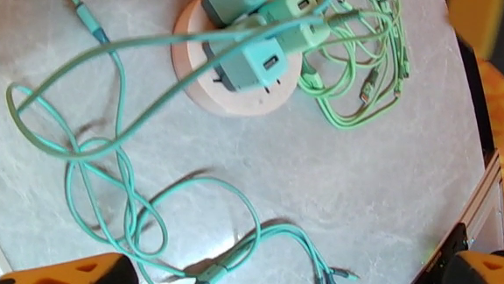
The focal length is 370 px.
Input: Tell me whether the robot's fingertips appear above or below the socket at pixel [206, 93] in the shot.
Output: below
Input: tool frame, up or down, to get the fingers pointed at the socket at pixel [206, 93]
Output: down
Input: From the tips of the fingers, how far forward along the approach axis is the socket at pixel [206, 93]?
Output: 157 mm
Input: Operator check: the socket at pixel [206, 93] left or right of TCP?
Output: left
